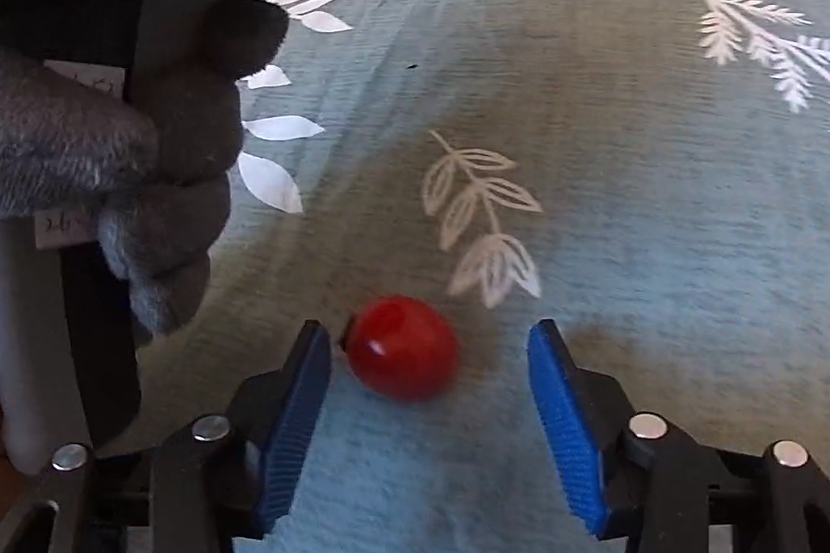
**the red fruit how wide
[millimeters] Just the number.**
30

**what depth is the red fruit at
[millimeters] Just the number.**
117

